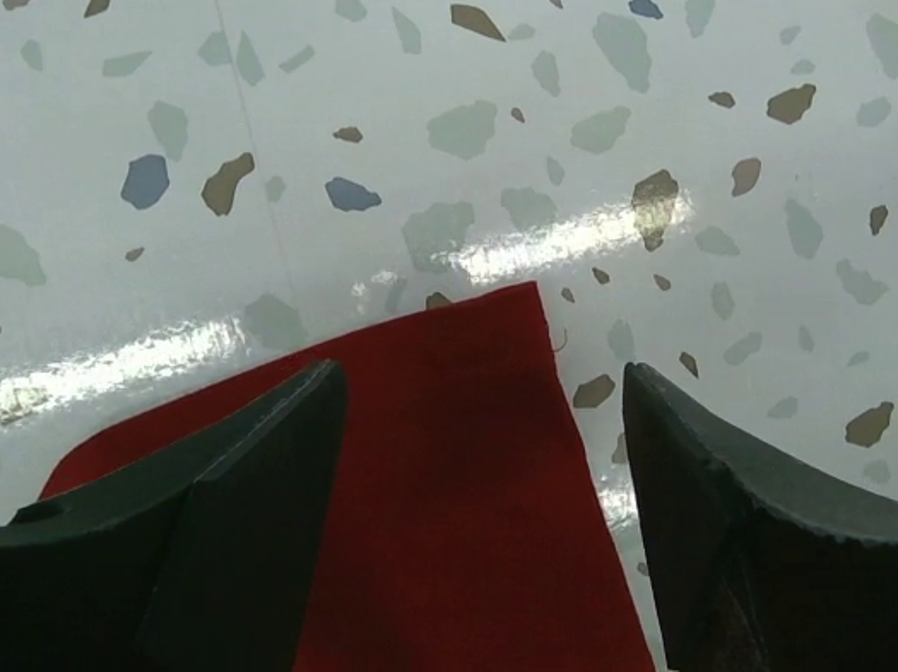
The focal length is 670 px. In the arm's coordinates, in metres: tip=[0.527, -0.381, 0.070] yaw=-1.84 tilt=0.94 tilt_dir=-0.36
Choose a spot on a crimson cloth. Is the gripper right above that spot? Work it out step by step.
Crimson cloth: pixel (467, 556)
Where the gripper would land: (468, 365)
Error right in the image ≈ 0.001 m
Error up in the image ≈ -0.055 m
Image right, in the arm's axes = (cos(yaw), sin(yaw)) = (cos(-1.84), sin(-1.84)) = (-0.266, -0.964)
Image up, in the arm's axes = (-sin(yaw), cos(yaw)) = (0.964, -0.266)
Move = error right × image right + error up × image up = 0.001 × (-0.266, -0.964) + (-0.055) × (0.964, -0.266) = (-0.053, 0.014) m
Target = tip + move = (0.527, -0.381) + (-0.053, 0.014) = (0.474, -0.367) m
Length of the move = √((-0.053)² + 0.014²) = 0.055 m
Lined up (within 0.02 m)? 0.055 ≥ 0.02, so no
